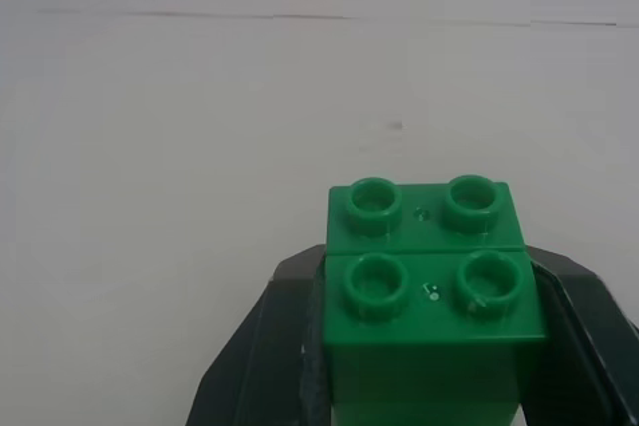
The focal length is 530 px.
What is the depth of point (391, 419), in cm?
8.9
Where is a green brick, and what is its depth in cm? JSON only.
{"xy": [429, 308], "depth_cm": 7.5}
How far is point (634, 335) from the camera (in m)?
0.064
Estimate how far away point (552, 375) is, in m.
0.070
